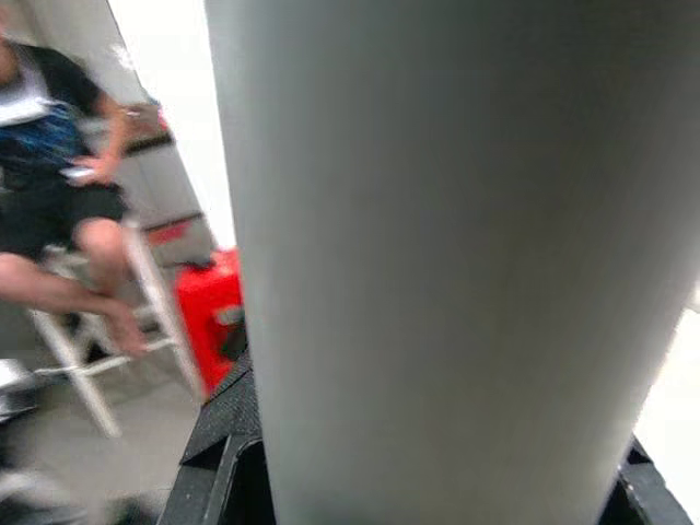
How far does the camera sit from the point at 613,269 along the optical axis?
0.138ft

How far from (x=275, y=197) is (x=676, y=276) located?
0.04 m

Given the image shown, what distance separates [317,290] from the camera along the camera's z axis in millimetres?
47

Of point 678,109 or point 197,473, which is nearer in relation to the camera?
point 678,109

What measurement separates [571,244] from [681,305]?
0.063 feet

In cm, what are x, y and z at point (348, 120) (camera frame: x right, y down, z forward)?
(0.0, -1.2, 3.9)

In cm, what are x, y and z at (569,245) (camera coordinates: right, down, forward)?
(2.0, -0.1, 4.0)

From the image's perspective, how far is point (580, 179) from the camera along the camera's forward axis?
38mm

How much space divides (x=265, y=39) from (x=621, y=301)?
4.3 cm

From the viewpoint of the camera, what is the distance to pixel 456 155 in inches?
1.48

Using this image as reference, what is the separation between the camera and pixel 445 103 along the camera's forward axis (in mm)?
36

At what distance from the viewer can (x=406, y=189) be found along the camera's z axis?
1.55 inches

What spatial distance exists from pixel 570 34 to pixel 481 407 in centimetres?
3.7

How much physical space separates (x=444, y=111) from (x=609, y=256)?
0.070 ft

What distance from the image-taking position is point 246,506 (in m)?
0.06

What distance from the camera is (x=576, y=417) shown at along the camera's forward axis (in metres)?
0.05

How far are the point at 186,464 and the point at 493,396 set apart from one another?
0.04 metres

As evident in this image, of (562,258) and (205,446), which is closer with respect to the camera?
(562,258)

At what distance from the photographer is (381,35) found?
0.117 feet

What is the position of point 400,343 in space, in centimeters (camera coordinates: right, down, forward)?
(0.5, 0.9, 4.6)
